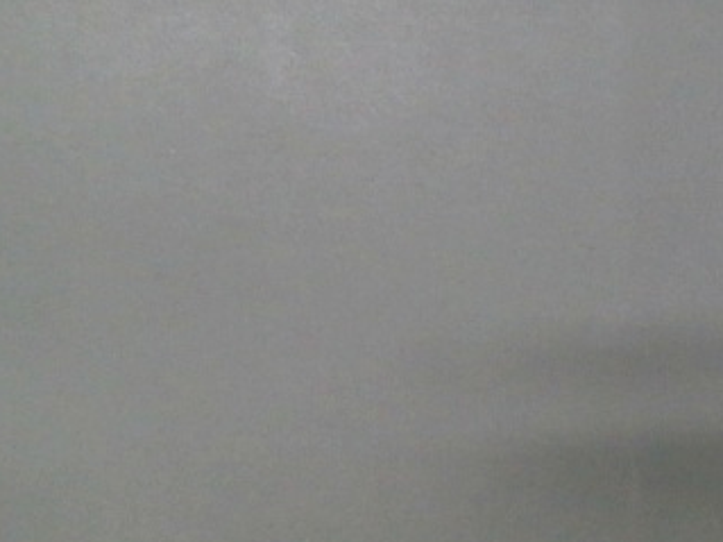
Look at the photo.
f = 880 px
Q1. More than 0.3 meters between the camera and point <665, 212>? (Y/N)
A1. Y

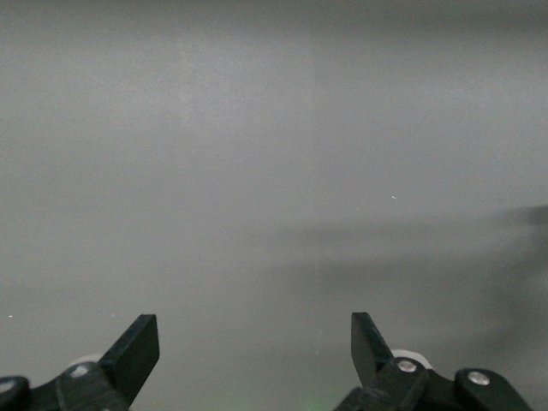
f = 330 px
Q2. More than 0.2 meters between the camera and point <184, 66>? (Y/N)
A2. Y

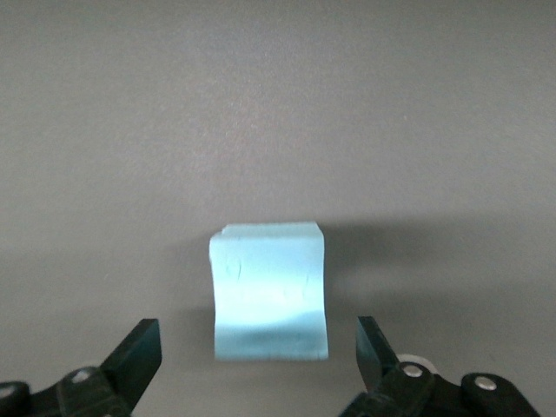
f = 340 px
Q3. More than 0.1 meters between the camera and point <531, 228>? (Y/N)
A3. Y

